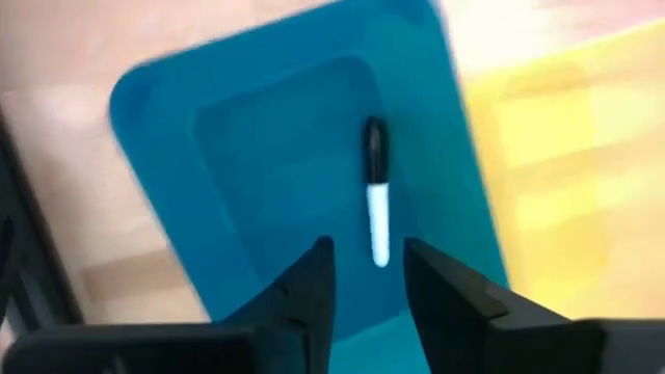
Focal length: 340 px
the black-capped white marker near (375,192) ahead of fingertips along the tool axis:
9.3 cm
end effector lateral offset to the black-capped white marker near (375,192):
right 1.4 cm
